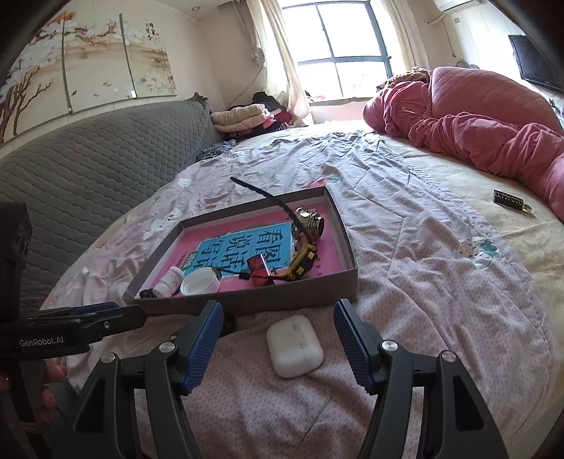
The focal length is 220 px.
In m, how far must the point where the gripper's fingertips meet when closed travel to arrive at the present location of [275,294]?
0.072

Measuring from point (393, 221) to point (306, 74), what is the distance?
352.2cm

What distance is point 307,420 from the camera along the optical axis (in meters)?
0.117

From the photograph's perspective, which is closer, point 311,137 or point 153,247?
point 153,247

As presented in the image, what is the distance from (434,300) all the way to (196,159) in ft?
5.249

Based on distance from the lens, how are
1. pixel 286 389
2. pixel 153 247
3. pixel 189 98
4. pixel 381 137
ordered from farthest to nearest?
pixel 189 98 → pixel 381 137 → pixel 153 247 → pixel 286 389

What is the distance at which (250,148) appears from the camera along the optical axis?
4.035 feet

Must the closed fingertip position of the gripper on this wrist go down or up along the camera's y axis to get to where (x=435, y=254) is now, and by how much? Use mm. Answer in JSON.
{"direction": "up", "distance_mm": 28}

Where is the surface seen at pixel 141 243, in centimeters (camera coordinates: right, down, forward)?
(-33.3, -0.8, 44.6)

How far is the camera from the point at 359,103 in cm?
226.5

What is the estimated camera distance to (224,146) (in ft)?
4.835

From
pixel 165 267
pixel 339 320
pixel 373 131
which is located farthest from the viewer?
pixel 373 131

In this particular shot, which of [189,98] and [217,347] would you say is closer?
[217,347]

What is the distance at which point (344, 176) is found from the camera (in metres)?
0.457

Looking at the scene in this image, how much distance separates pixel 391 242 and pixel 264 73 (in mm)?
2889

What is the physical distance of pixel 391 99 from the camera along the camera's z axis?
2.207 feet

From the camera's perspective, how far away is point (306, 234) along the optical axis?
8.84 inches

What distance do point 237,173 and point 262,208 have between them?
0.386 m

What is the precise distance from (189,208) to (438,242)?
0.554 meters

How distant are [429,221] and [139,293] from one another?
43.4 centimetres

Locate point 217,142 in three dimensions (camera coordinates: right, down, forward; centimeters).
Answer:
(-56.3, -94.5, 173.2)

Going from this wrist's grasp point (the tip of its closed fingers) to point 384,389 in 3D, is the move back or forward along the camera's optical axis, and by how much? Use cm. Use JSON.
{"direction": "back", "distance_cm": 7.7}

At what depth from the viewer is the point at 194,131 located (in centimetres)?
140.8

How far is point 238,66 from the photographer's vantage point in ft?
6.813

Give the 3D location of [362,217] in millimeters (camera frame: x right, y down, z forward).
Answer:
(126, -45, 311)

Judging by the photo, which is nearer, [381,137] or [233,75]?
[381,137]

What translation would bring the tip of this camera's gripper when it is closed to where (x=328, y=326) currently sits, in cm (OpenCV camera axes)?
(4.4, 3.6, 5.7)
